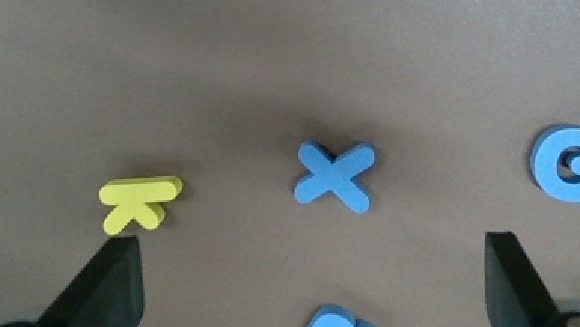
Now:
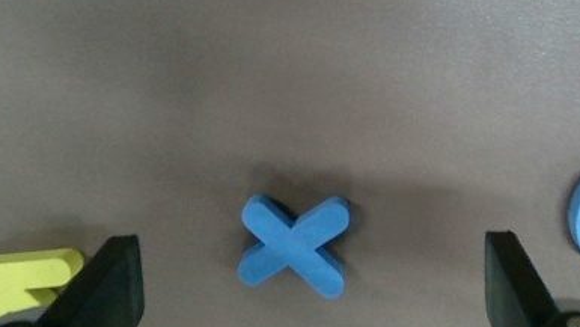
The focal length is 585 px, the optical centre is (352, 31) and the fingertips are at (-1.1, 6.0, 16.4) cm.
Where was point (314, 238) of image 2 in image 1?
[349, 171]
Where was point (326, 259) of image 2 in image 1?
[357, 186]
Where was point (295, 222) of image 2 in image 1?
[335, 159]
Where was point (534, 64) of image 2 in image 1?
[508, 50]
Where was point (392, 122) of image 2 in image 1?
[406, 91]
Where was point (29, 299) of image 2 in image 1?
[147, 210]
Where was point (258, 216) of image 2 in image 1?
[309, 154]
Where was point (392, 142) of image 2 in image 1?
[406, 105]
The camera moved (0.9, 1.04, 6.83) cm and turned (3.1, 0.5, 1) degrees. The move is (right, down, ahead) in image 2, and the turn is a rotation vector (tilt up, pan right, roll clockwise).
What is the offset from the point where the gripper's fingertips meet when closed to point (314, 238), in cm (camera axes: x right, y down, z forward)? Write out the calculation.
Match in image 1: (349, 171)
Lens distortion: small
With the camera's turn undone = (349, 171) rotated by (-3.1, -0.5, -1) degrees = (347, 205)
Shift in x = 347 − 314 = 33 px
Pixels from centre = 347 − 352 = -5 px
Depth = (focal length × move right − pixels from centre × move ahead) ÷ shift = (585 × 0.9 − (-5) × 6.83) ÷ 33 = (526.5 − (-34.15)) ÷ 33 = 560.65 ÷ 33 = 17.0 cm
Right of the camera = (x − centre x) × depth ÷ focal length = (314 − 352) × 17.0 ÷ 585 = -1.1 cm
Down from the camera = (y − centre y) × depth ÷ focal length = (238 − 31) × 17.0 ÷ 585 = 6.0 cm
Offset = (right, down, depth) − fingertips = (-1.1, 6.0, 17.0) − (-1.1, 6.0, 16.4) = (0.0, 0.0, 0.6) cm
Is that point where the fingertips would close? maybe
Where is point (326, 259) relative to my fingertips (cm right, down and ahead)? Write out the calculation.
Match in image 1: (357, 186)
Lens distortion: small
With the camera's turn undone = (357, 186) rotated by (-3.1, -0.5, -1) degrees = (355, 220)
Shift in y = 220 − 259 = -39 px
Pixels from centre = 220 − 31 = 189 px
Depth = (focal length × move down − pixels from centre × move ahead) ÷ shift = (585 × 1.04 − 189 × 6.83) ÷ (-39) = (608.4 − 1290.87) ÷ (-39) = -682.47 ÷ (-39) = 17.5 cm
Right of the camera = (x − centre x) × depth ÷ focal length = (326 − 352) × 17.5 ÷ 585 = -0.8 cm
Down from the camera = (y − centre y) × depth ÷ focal length = (259 − 31) × 17.5 ÷ 585 = 6.8 cm
Offset = (right, down, depth) − fingertips = (-0.8, 6.8, 17.5) − (-1.1, 6.0, 16.4) = (0.3, 0.8, 1.1) cm
Is that point where the fingertips would close? maybe
